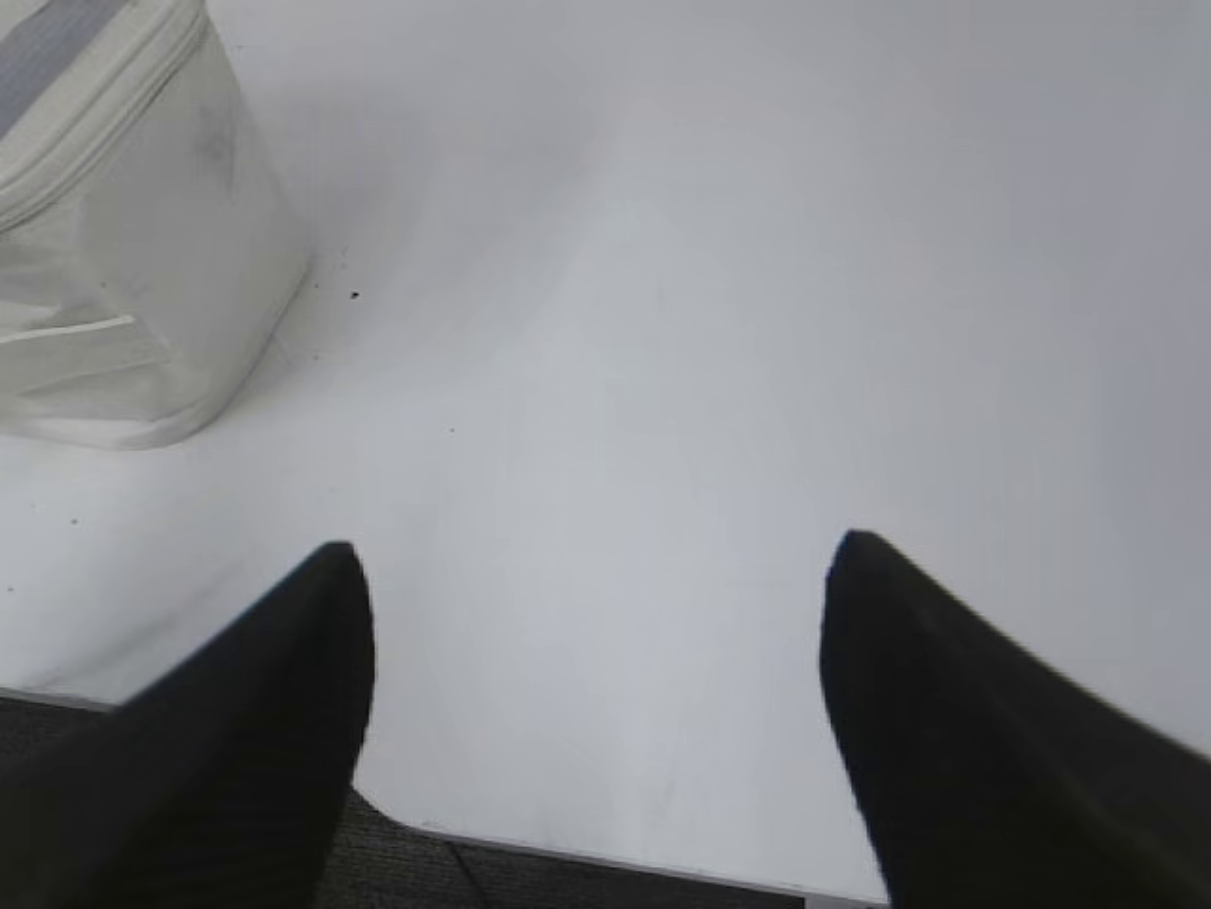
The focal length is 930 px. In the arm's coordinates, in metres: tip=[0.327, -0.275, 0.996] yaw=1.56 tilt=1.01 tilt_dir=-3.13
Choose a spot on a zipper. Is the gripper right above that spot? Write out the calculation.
Zipper: at (192, 38)
Where the gripper would land: (619, 875)
Gap right in the picture ≈ -0.139 m
Gap up in the picture ≈ 0.243 m
Picture right, in the arm's axes = (cos(yaw), sin(yaw)) = (cos(1.56), sin(1.56)) = (0.011, 1.000)
Picture up, in the arm's axes = (-sin(yaw), cos(yaw)) = (-1.000, 0.011)
Move = gap right · picture right + gap up · picture up = -0.139 · (0.011, 1.000) + 0.243 · (-1.000, 0.011) = (-0.245, -0.136) m
New position = tip + move = (0.327, -0.275) + (-0.245, -0.136) = (0.082, -0.411) m
Length of the move = √((-0.245)² + (-0.136)²) = 0.280 m
Lined up (within 0.02 m)? 0.280 ≥ 0.02, so no
